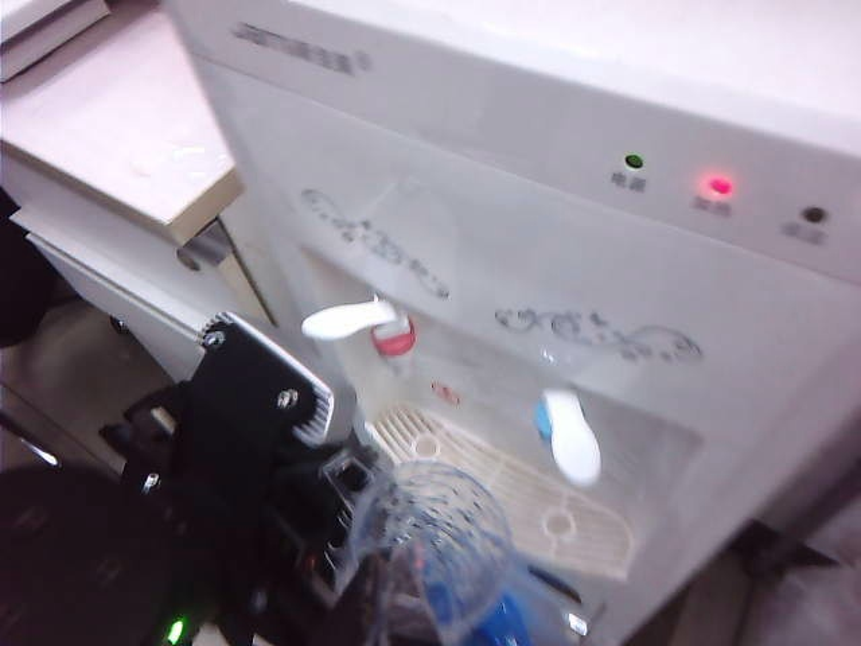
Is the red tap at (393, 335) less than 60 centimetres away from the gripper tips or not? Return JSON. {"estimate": true}
